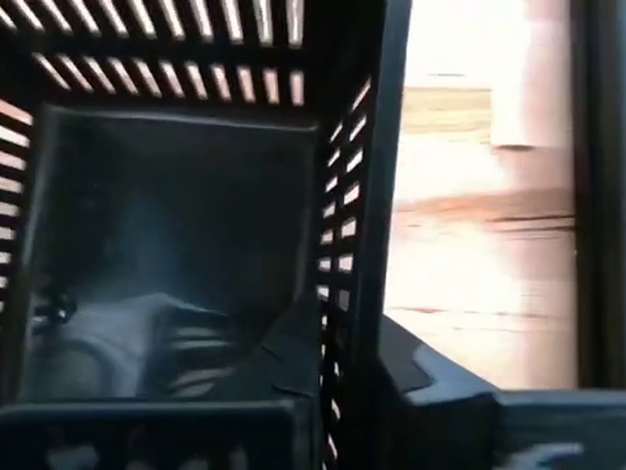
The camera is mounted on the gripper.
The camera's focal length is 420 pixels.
How far away from the viewer does the spot at (112, 358) sit? Measure in inches.
5.3
Any idea how far the spot at (112, 358) is from the spot at (607, 366)? Measure in inches.
5.9
How distant is the spot at (500, 208) from the spot at (76, 64)? Measure in inches.
6.0
Need depth of the spot at (414, 159) from the camera. Measure in inches.
5.6
I want to know how far the spot at (500, 208) is from the camera. Measure in inches.
5.7
From the camera, how far is the spot at (76, 64)? Measure in inches.
5.5
